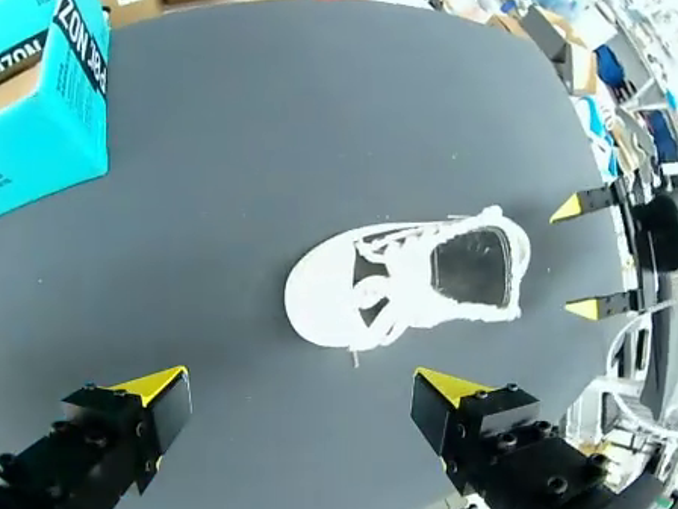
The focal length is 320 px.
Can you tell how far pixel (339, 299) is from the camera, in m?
0.245
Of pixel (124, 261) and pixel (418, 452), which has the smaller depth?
pixel (124, 261)
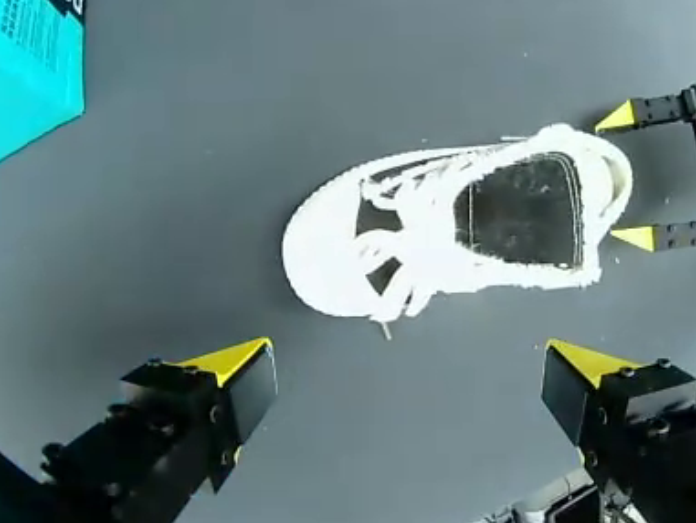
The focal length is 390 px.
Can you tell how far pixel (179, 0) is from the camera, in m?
0.250
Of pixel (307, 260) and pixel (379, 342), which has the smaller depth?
pixel (307, 260)
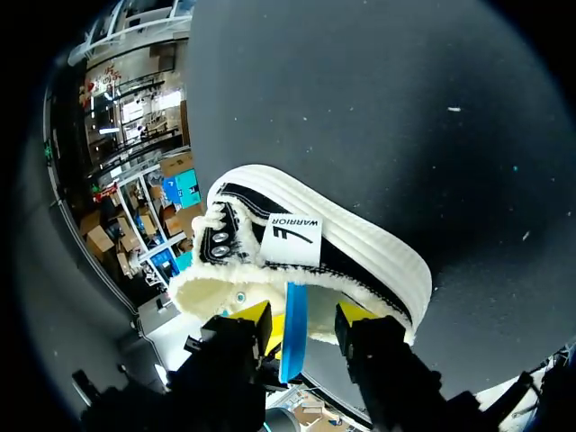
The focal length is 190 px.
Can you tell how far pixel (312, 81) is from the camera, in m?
0.102
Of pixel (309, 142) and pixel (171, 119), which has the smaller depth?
pixel (309, 142)
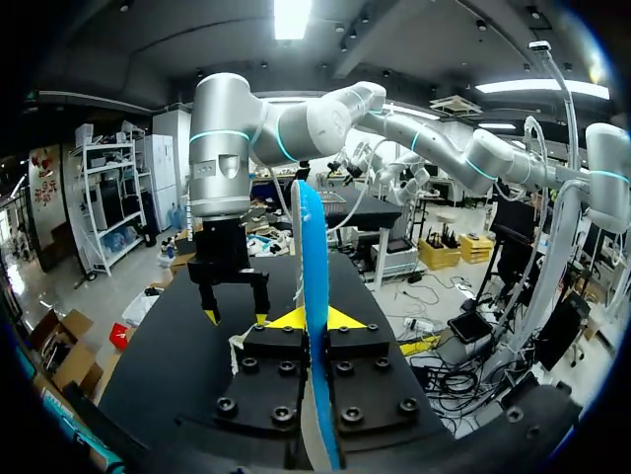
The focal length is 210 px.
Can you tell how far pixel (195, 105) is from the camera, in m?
0.239
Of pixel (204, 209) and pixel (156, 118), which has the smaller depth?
pixel (204, 209)
